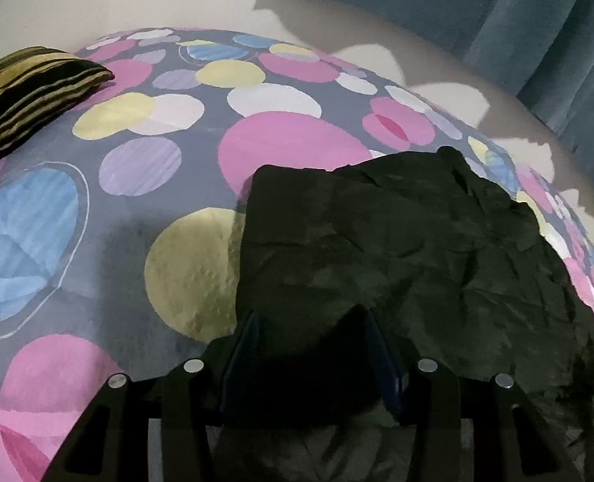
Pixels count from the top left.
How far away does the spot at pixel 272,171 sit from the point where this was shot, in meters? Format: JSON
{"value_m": 0.200}

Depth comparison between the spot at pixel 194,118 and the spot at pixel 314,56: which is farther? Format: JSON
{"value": "spot at pixel 314,56"}

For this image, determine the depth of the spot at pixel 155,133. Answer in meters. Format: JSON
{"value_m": 0.223}

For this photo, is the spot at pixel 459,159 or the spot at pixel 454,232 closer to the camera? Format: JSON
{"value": "spot at pixel 454,232"}

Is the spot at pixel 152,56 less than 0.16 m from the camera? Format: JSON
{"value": false}

